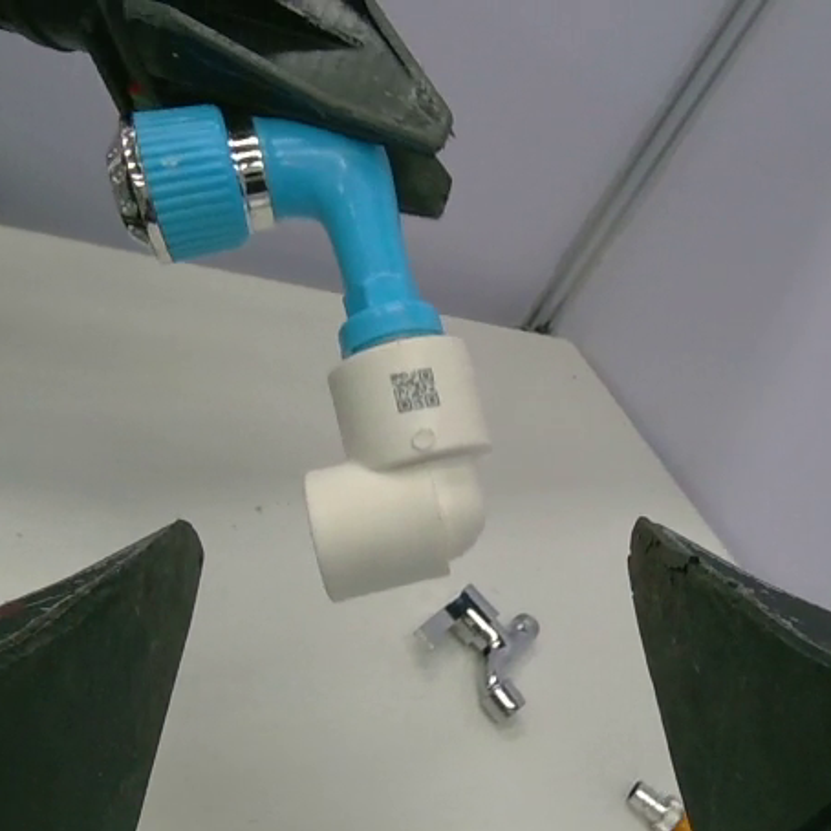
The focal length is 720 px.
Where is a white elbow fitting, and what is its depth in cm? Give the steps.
Location: (394, 511)
Endpoints: (368, 351), (422, 579)
Size in the image = sqrt((422 - 368)**2 + (579 - 351)**2) = 234 px
Real size ~ 5.7 cm
Distance = focal length * real size / size in the image = 720 * 5.7 / 234 = 17.5 cm
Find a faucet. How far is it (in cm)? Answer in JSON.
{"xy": [200, 182], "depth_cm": 17.7}
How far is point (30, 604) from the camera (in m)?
0.100
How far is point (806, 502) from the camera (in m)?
0.669
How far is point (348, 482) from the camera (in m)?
0.172
